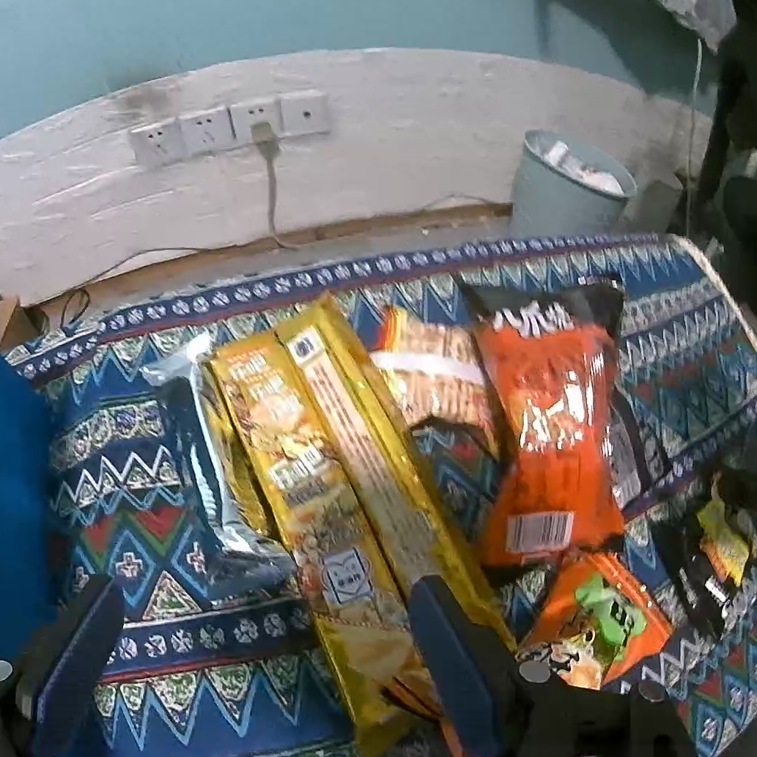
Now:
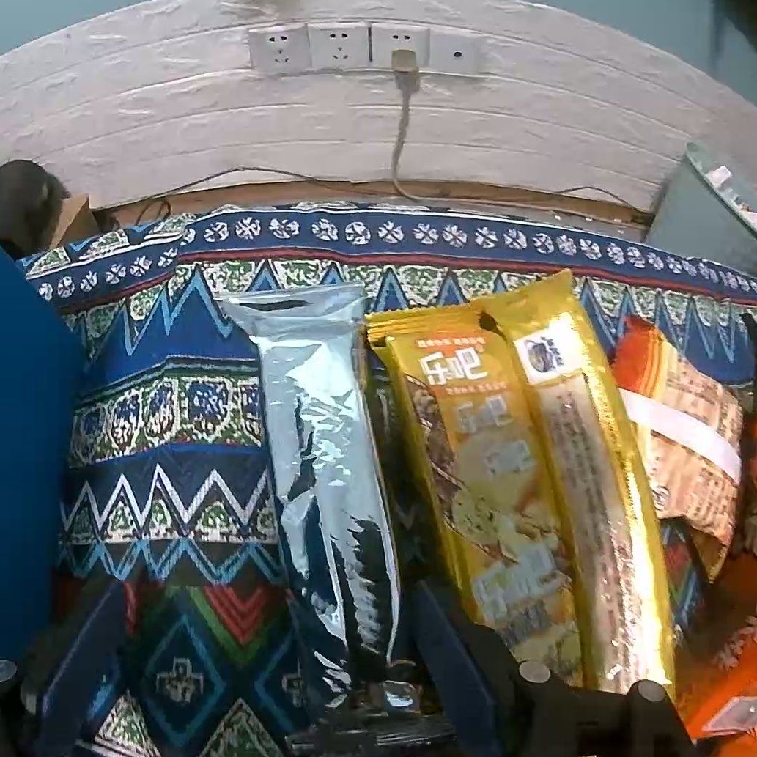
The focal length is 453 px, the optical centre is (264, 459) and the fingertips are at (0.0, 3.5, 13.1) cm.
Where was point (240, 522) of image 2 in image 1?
[150, 476]
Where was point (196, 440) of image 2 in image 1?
[121, 439]
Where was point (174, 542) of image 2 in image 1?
[116, 492]
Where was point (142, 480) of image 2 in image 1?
[95, 468]
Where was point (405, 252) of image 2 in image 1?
[231, 309]
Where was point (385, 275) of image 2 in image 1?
[219, 326]
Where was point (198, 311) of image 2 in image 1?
[113, 371]
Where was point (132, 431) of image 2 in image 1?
[86, 444]
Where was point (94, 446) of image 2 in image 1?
[65, 459]
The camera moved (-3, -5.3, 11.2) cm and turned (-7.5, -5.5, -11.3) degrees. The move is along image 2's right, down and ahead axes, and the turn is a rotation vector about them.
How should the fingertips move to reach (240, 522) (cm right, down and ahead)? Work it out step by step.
In image 1: (150, 476)
Lens distortion: small
Corrected for the turn = (150, 476) rotated by (7.5, 5.5, 11.3) degrees = (199, 399)
Parallax in y = 399 − 522 = -123 px
Pixels from centre = 399 − 459 = -60 px
Depth = (focal length × move down − pixels from centre × move ahead) ÷ parallax = (453 × (-5.3) − (-60) × 11.2) ÷ (-123) = (-2400.9 − (-672)) ÷ (-123) = -1728.9 ÷ (-123) = 14.1 cm
Right of the camera = (x − centre x) × depth ÷ focal length = (240 − 264) × 14.1 ÷ 453 = -0.7 cm
Down from the camera = (y − centre y) × depth ÷ focal length = (522 − 459) × 14.1 ÷ 453 = 2.0 cm
Offset = (right, down, depth) − fingertips = (-0.7, 2.0, 14.1) − (0.0, 3.5, 13.1) = (-0.7, -1.5, 1.0) cm
Would closing now pinch that exact spot? maybe
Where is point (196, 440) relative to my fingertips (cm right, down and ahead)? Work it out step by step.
In image 1: (121, 439)
Lens distortion: small
Corrected for the turn = (121, 439) rotated by (7.5, 5.5, 11.3) degrees = (178, 357)
Parallax in y = 357 − 440 = -83 px
Pixels from centre = 357 − 459 = -102 px
Depth = (focal length × move down − pixels from centre × move ahead) ÷ parallax = (453 × (-5.3) − (-102) × 11.2) ÷ (-83) = (-2400.9 − (-1142.4)) ÷ (-83) = -1258.5 ÷ (-83) = 15.2 cm
Right of the camera = (x − centre x) × depth ÷ focal length = (196 − 264) × 15.2 ÷ 453 = -2.3 cm
Down from the camera = (y − centre y) × depth ÷ focal length = (440 − 459) × 15.2 ÷ 453 = -0.6 cm
Offset = (right, down, depth) − fingertips = (-2.3, -0.6, 15.2) − (0.0, 3.5, 13.1) = (-2.3, -4.1, 2.1) cm
Would closing now pinch that exact spot? no
